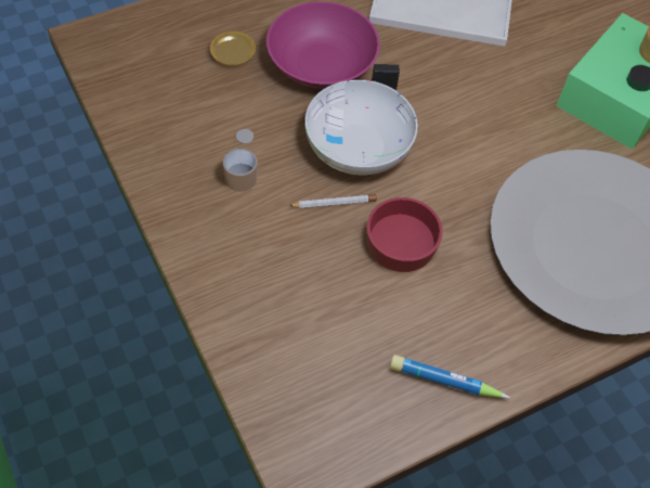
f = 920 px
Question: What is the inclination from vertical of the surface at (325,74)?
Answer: 90°

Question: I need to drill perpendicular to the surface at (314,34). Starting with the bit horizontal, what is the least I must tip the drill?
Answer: 54°

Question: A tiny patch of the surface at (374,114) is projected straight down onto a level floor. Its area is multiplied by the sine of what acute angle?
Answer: 56°

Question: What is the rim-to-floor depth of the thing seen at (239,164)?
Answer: 2.5 centimeters

